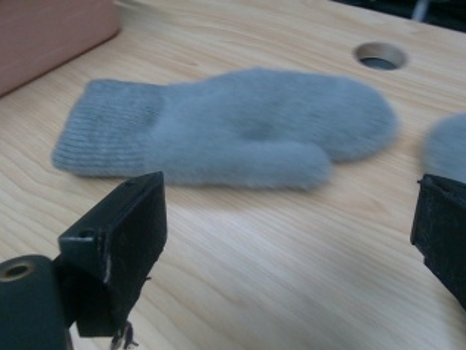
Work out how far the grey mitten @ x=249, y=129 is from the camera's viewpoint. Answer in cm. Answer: 20.1 cm
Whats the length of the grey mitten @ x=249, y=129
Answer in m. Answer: 0.214 m
